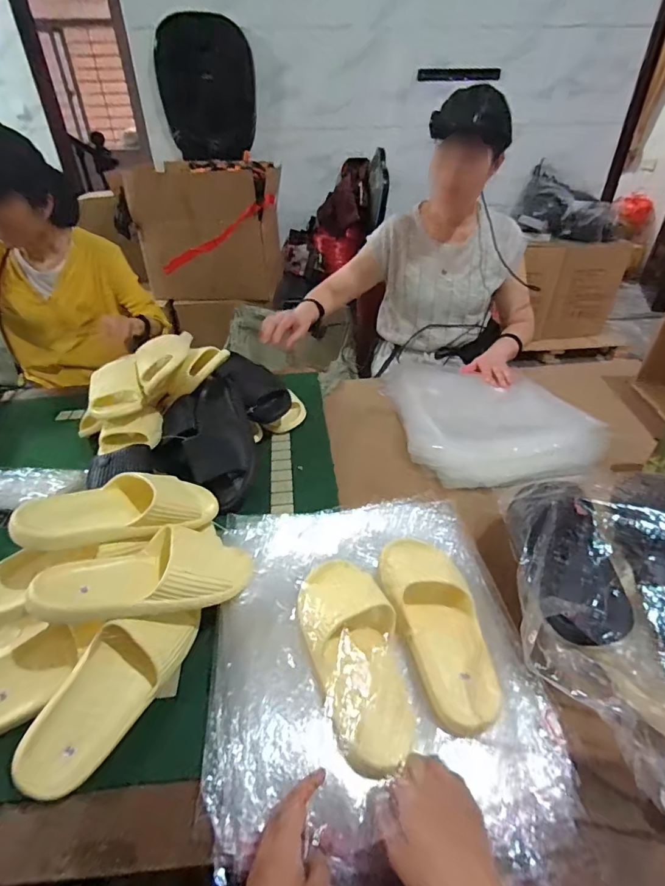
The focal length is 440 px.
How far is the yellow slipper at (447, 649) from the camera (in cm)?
55.8
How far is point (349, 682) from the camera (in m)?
0.475
